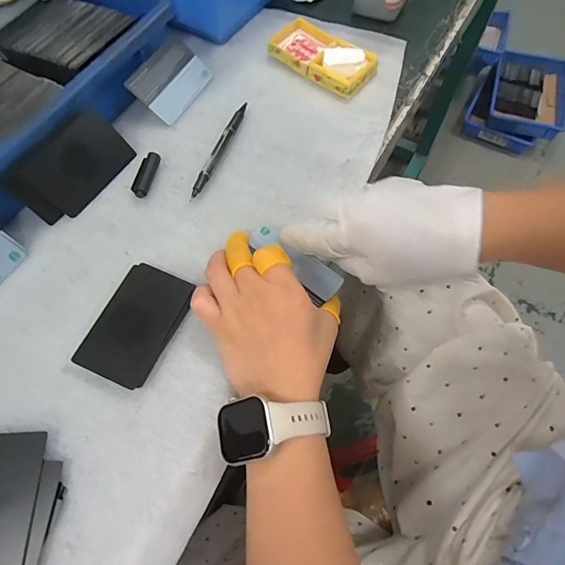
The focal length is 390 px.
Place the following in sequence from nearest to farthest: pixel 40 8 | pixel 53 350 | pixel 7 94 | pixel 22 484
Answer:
pixel 22 484, pixel 53 350, pixel 7 94, pixel 40 8

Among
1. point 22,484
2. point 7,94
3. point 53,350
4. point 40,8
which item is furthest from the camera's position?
point 40,8

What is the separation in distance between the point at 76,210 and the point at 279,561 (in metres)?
0.307

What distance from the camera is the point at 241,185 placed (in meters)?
0.352

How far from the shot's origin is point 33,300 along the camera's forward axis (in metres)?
0.308

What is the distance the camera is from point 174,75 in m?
0.381

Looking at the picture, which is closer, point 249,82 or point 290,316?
point 290,316

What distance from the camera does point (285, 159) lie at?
0.363 meters

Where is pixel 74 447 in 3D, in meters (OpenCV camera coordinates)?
(-0.140, 0.112, 0.260)

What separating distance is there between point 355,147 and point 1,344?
339 millimetres

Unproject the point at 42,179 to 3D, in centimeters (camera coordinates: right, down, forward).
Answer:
(-19.2, -8.3, 30.9)

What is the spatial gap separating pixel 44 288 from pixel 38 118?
0.456 feet

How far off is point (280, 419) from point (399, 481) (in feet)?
0.954

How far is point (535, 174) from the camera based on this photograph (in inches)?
52.76

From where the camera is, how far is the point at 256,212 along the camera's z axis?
340mm

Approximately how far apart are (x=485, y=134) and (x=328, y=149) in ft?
3.982

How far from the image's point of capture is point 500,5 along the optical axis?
147.6 cm

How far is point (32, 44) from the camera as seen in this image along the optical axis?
0.351 m

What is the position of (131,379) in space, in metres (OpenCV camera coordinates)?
(-0.106, 0.068, 0.271)

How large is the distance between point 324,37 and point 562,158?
4.437ft

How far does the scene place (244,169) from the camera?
0.358 metres

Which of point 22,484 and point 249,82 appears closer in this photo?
point 22,484

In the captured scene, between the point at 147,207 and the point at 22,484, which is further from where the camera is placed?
the point at 147,207
